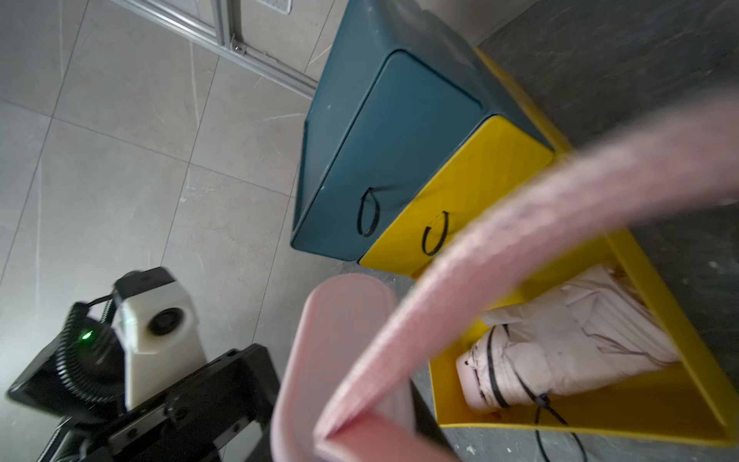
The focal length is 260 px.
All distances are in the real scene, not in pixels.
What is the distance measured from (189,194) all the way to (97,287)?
0.262 metres

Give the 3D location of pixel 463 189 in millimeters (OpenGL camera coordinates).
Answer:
(88, 32, -210)

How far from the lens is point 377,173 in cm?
19.3

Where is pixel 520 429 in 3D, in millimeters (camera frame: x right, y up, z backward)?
(151, -170, -238)

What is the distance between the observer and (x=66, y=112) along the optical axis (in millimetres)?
539

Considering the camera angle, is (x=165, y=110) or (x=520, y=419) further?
(x=165, y=110)

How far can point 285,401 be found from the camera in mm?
65

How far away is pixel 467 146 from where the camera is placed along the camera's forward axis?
178 millimetres

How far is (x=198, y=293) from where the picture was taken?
639 millimetres

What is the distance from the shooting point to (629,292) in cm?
16.2

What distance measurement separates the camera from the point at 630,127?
0.715 ft

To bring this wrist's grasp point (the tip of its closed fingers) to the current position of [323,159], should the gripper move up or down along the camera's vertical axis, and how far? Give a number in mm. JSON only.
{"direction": "up", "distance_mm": 106}

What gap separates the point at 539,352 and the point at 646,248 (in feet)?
0.354

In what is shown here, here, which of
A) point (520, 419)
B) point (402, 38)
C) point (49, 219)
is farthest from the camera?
point (49, 219)

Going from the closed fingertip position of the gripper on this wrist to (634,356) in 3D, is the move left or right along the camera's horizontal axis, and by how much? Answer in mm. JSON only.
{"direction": "right", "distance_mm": 166}

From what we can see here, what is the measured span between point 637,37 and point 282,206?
0.672 metres

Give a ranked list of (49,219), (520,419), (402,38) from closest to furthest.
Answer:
(402,38) → (520,419) → (49,219)

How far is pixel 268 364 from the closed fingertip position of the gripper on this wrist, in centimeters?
13.8

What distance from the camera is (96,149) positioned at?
55.8 cm

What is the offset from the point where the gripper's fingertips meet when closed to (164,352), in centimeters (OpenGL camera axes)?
(-12.2, -2.1, -6.9)

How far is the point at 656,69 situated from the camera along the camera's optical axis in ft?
0.695

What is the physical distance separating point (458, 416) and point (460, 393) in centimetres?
2.1

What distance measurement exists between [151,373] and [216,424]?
0.058 metres

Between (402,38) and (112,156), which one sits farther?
(112,156)

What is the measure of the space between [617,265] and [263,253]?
0.676m

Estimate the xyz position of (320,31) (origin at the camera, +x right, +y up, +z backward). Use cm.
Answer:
(-7.3, 38.8, -53.8)
